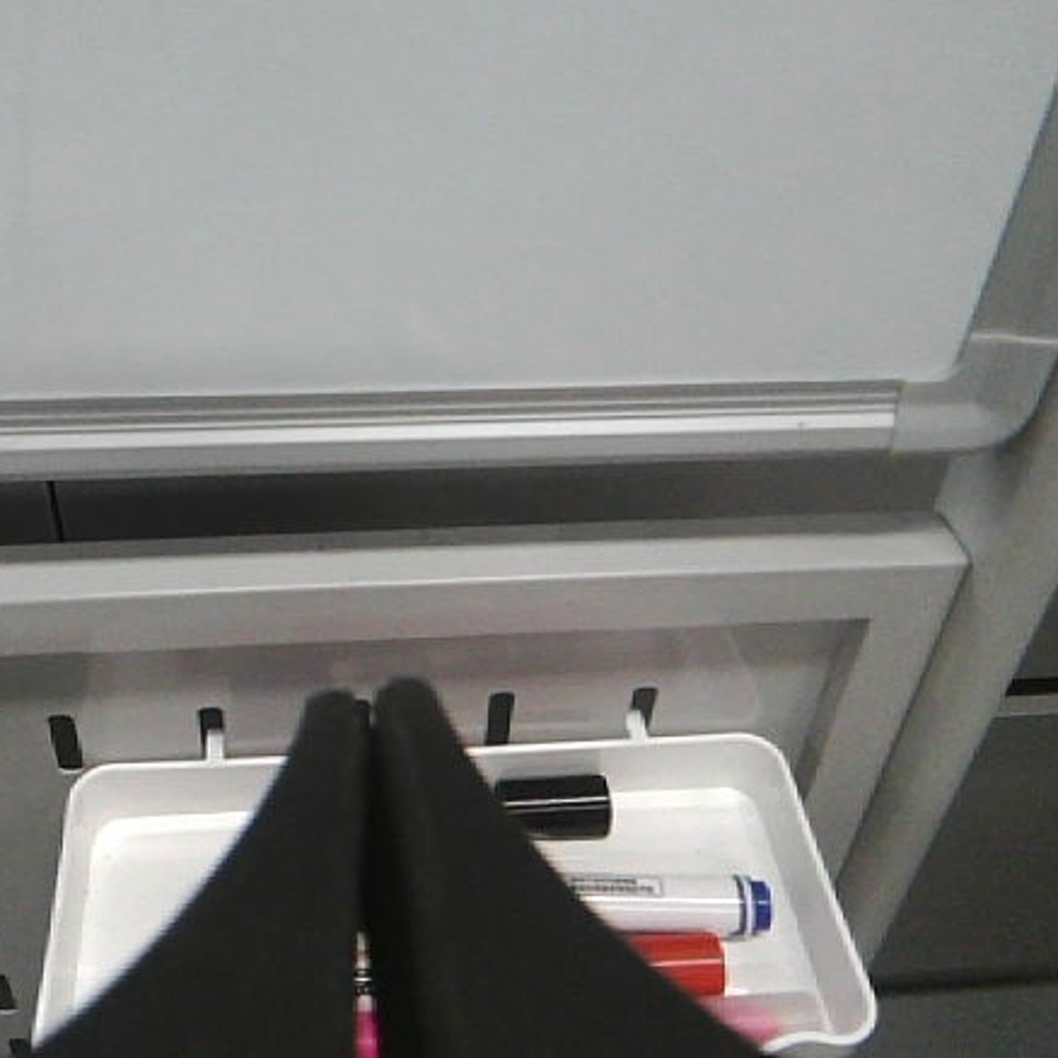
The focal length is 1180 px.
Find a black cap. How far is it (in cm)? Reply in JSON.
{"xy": [559, 805], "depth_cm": 33.2}
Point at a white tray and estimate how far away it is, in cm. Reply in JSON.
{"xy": [820, 916], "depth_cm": 30.4}
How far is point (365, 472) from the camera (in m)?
0.279
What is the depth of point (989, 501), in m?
0.288
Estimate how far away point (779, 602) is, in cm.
29.8
